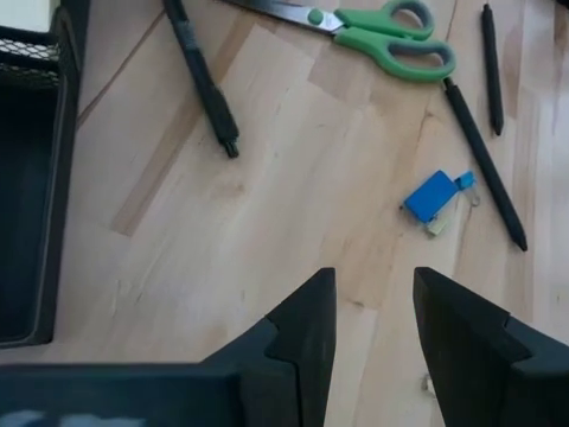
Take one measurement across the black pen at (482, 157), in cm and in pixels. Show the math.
Physical span ~ 14.6 cm
Edge pixels: (446, 78), (525, 251)
Apparent span = sqrt((525 - 446)**2 + (251 - 78)**2) = 190 px
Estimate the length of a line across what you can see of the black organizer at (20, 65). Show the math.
Physical span ~ 11.2 cm
Edge pixels: (23, 31), (23, 344)
Apparent span = 344 - 31 = 313 px
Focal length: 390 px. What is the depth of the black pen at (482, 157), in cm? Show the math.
Distance = focal length * physical span / apparent span = 390 * 14.6 / 190 = 30.0 cm
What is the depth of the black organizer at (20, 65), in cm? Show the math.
Distance = focal length * physical span / apparent span = 390 * 11.2 / 313 = 14.0 cm
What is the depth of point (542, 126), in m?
0.348
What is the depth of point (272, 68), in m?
0.238
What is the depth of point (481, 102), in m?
0.320
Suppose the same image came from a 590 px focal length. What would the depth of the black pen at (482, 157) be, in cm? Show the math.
Distance = focal length * physical span / apparent span = 590 * 14.6 / 190 = 45.3 cm
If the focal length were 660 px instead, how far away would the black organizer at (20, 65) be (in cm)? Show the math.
Distance = focal length * physical span / apparent span = 660 * 11.2 / 313 = 23.6 cm
